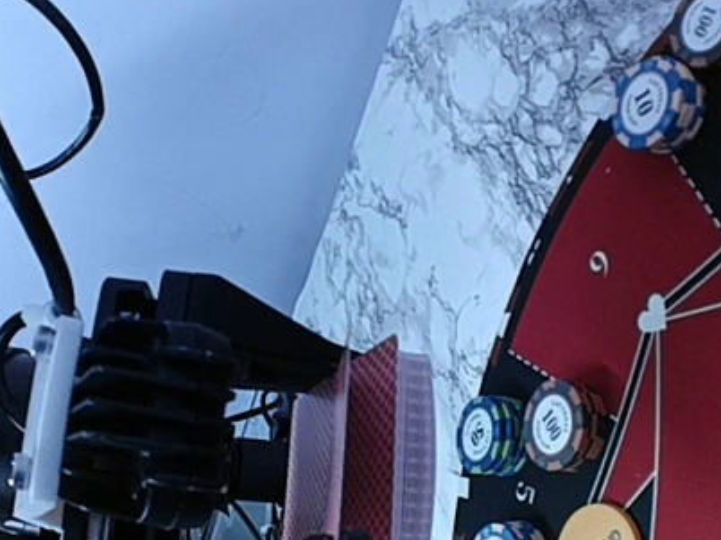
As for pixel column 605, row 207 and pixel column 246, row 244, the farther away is pixel column 246, row 244.
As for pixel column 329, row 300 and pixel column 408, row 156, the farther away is pixel column 329, row 300.
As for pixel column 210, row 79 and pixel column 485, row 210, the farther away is pixel column 210, row 79.
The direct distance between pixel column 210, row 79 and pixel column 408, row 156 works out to 0.244 metres.
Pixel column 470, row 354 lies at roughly 0.358 metres from the camera.
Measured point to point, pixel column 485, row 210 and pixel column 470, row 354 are 0.088 metres apart.
